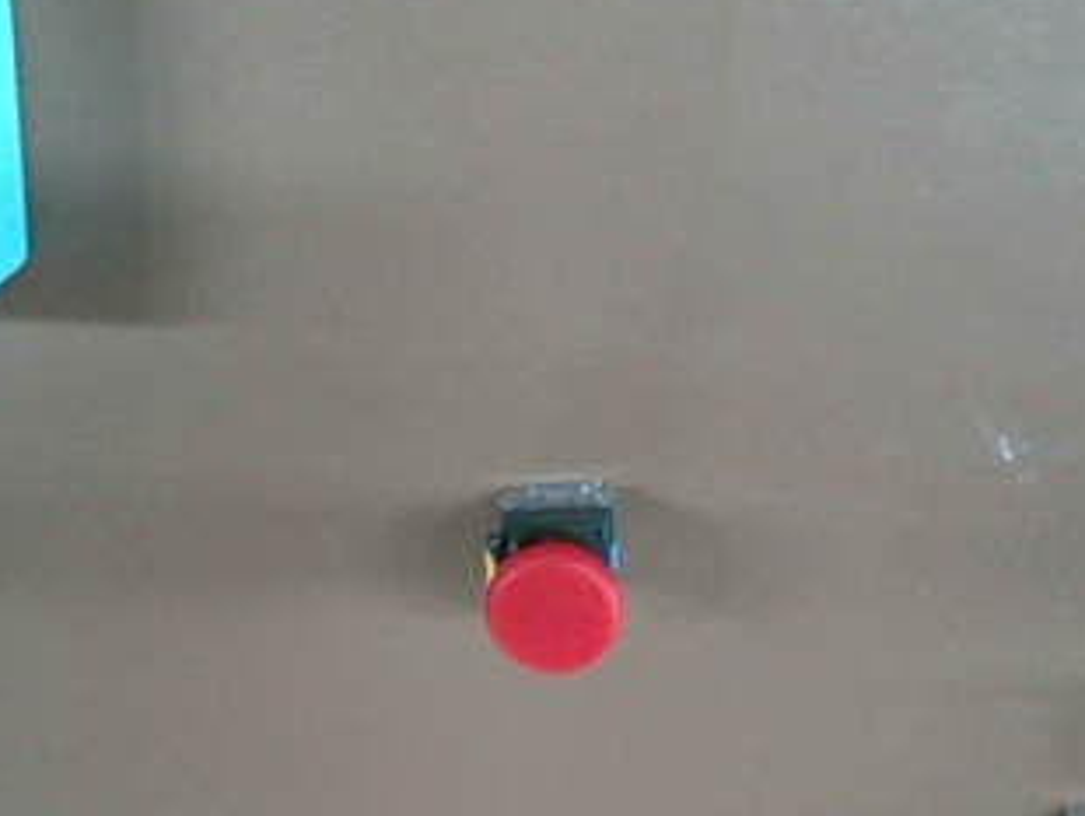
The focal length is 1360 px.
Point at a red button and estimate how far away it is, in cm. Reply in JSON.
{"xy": [554, 597], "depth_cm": 38.0}
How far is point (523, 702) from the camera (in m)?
0.47
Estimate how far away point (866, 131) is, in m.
0.41
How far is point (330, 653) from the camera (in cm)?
47.1
